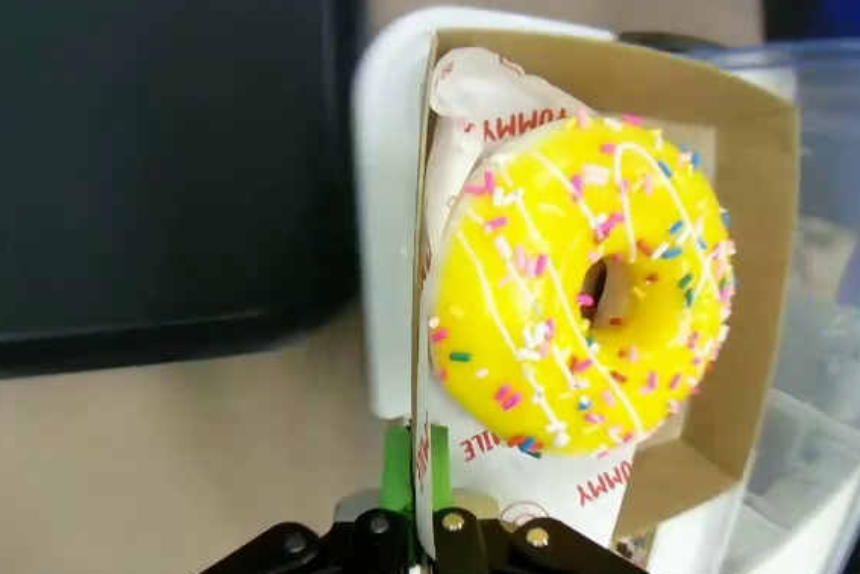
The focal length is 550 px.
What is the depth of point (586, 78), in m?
0.130
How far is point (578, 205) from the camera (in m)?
0.112
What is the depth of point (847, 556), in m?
0.158
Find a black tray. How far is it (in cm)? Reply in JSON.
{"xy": [160, 58], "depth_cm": 19.2}
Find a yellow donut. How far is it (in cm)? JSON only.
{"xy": [598, 193], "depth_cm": 11.3}
